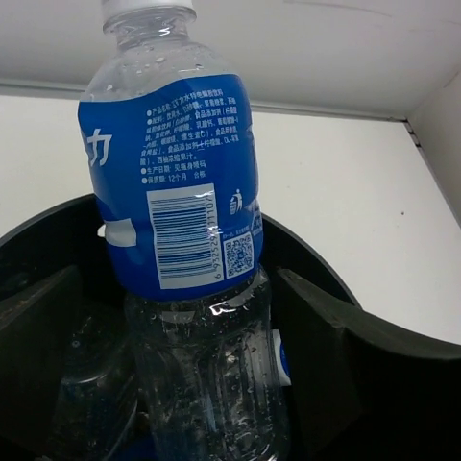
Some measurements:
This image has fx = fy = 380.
What depth does the camera see the bottle near x=169, y=192 at? Measure in inches.
4.6
If the gripper were to line up with the bin near x=24, y=230, would it shift left or right?
left
Is the bottle near x=169, y=192 on the gripper's line, within 1 inch? (Y/N)
N.
Along the approach direction, how far must the gripper still advance to reach the bin near x=24, y=230? Measure in inches.
0.7
